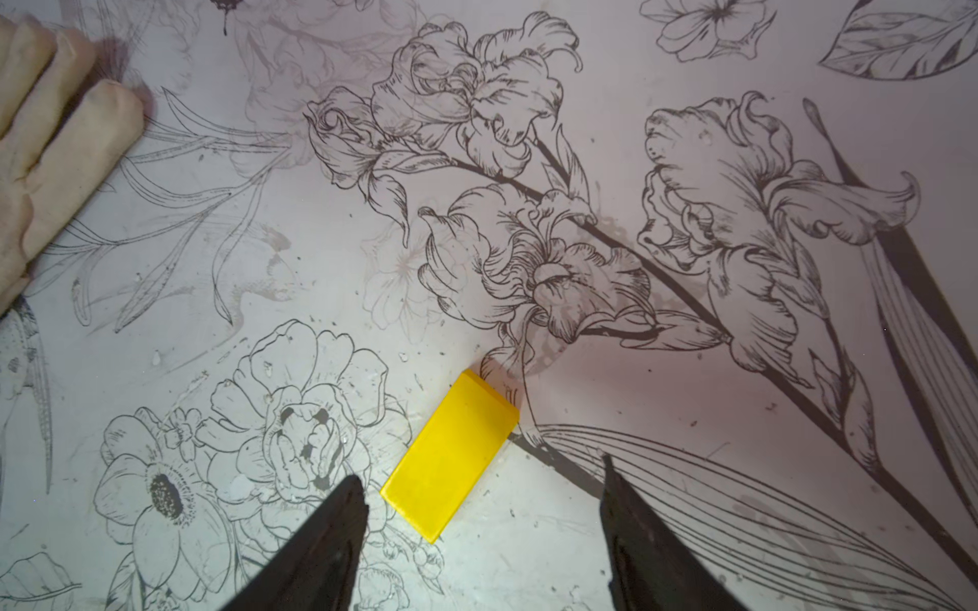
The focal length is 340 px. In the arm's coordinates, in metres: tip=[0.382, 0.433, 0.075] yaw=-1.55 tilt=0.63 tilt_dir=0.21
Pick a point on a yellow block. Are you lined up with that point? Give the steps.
Yellow block: at (450, 454)
Going straight down, the gripper lands at: (497, 451)
Offset right in the picture ≈ -0.020 m
Offset up in the picture ≈ -0.003 m
Picture right, in the arm's axes = (cos(yaw), sin(yaw)) = (cos(-1.55), sin(-1.55)) = (0.021, -1.000)
Picture up, in the arm's axes = (-sin(yaw), cos(yaw)) = (1.000, 0.021)
Move = offset right × picture right + offset up × picture up = -0.020 × (0.021, -1.000) + (-0.003) × (1.000, 0.021) = (-0.003, 0.020) m
New position = tip + move = (0.382, 0.433) + (-0.003, 0.020) = (0.379, 0.453) m
Distance to move = √((-0.003)² + 0.020²) = 0.02022 m
Lined up (within 0.02 m)? 0.02022 ≥ 0.02, so no
